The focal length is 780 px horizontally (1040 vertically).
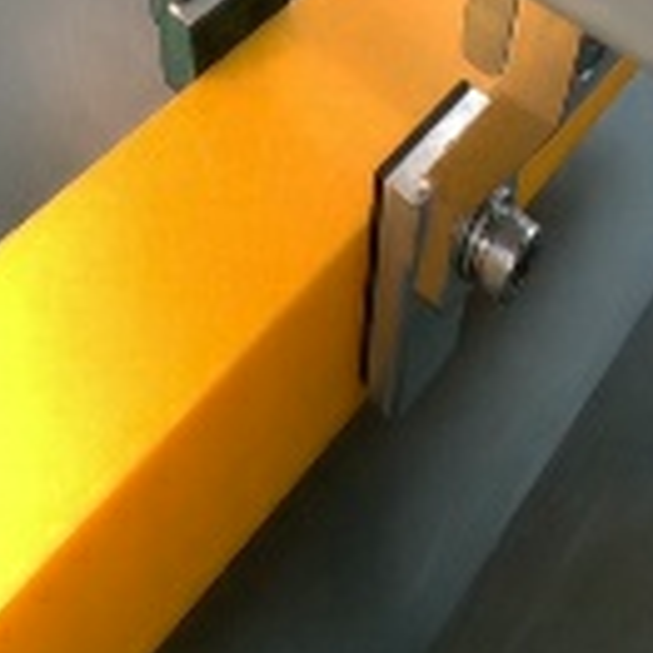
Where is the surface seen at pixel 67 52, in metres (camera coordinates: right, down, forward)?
(-0.074, -0.058, 0.224)

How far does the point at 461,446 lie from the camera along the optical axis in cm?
16.9

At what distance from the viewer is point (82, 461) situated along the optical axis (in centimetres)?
9.7

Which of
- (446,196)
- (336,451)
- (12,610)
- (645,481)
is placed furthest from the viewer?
(336,451)

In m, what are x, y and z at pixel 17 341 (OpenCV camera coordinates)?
(-0.043, 0.002, 0.106)

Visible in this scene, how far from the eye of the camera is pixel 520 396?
0.176m

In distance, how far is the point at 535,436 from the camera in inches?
6.74

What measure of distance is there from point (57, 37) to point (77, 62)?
0.011 m

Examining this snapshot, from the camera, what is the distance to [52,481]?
0.311 feet

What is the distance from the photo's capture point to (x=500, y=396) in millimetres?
176

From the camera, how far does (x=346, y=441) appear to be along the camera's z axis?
167 mm

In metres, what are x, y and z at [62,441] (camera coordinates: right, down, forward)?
(-0.034, 0.011, 0.098)

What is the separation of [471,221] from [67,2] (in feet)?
0.559

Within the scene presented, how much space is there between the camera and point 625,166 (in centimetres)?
21.6

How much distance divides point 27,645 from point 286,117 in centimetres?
7.4

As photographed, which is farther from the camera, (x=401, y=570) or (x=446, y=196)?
(x=401, y=570)

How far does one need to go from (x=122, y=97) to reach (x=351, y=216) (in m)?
0.119

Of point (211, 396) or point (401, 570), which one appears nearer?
point (211, 396)

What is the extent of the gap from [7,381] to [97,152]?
11.1cm

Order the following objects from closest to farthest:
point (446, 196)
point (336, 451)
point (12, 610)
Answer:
point (12, 610) < point (446, 196) < point (336, 451)

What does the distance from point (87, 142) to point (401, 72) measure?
4.01 inches

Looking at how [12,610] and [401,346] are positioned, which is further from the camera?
[401,346]

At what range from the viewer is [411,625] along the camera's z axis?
0.483 feet
